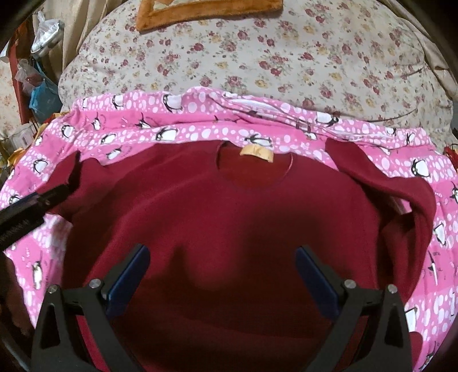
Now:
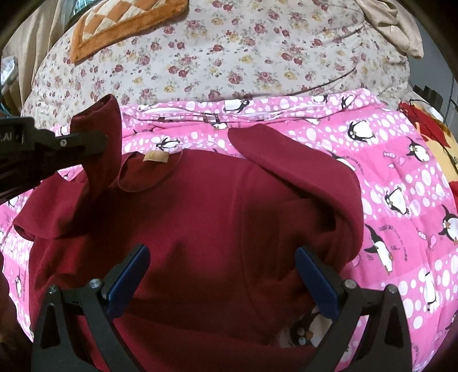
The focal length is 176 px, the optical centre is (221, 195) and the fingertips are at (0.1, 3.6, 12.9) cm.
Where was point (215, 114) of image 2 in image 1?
[308, 122]
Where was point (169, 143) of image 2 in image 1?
[259, 140]
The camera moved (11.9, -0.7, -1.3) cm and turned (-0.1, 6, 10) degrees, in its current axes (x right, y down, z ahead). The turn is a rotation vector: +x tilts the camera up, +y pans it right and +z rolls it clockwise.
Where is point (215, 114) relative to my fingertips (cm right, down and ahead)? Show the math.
In image 1: (308, 122)
Lens distortion: too large to triangulate
Depth ~ 31.1 cm
Right of the camera ~ -1.2 cm
Down from the camera ~ -15.7 cm
Offset = (right, down, depth) - fingertips = (-1.2, -15.7, 31.1) - (0.1, 3.6, 12.9) = (-1.3, -19.3, 18.2) cm
Between the fingers? no
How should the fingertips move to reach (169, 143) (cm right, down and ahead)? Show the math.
In image 1: (259, 140)
Lens distortion: too large to triangulate
Depth ~ 31.8 cm
Right of the camera ~ -10.0 cm
Down from the camera ~ -10.1 cm
Offset = (right, down, depth) - fingertips = (-10.0, -10.1, 31.8) - (0.1, 3.6, 12.9) = (-10.1, -13.7, 18.9) cm
Between the fingers? no
